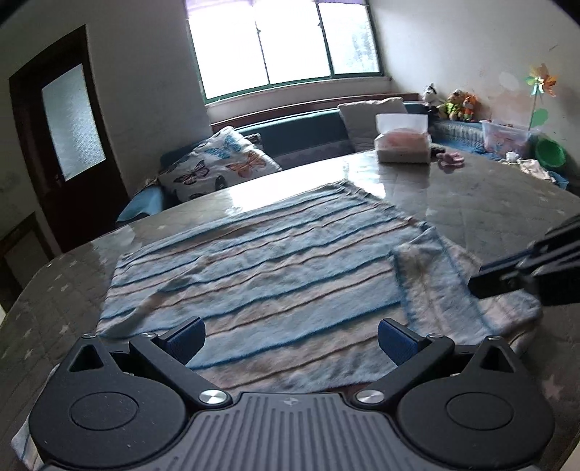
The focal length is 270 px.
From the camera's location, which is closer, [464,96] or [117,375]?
[117,375]

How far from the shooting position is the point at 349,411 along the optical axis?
5.3 centimetres

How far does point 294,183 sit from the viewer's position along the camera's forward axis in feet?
1.769

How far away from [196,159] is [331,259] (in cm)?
149.5

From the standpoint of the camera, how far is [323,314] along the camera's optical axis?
224 mm

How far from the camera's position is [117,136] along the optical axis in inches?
61.67

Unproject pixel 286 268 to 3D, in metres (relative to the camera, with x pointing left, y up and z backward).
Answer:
(0.006, -0.016, -0.296)

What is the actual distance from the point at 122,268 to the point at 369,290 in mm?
368

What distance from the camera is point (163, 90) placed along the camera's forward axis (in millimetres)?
1536

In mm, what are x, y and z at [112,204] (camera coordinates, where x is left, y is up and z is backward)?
(1519, 416, -1886)

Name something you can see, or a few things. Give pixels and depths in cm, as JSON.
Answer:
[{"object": "striped garment", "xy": [261, 265], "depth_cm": 31.2}, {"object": "round table", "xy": [489, 203], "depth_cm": 32.8}]

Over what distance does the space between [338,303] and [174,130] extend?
6.491ft

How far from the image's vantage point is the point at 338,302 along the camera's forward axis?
0.761 feet

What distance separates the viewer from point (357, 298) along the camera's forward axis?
0.232 m

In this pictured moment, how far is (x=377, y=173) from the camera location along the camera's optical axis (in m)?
0.505

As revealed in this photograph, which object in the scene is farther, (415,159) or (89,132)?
(89,132)

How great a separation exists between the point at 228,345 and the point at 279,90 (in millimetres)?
2671

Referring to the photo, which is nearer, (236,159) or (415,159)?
(415,159)
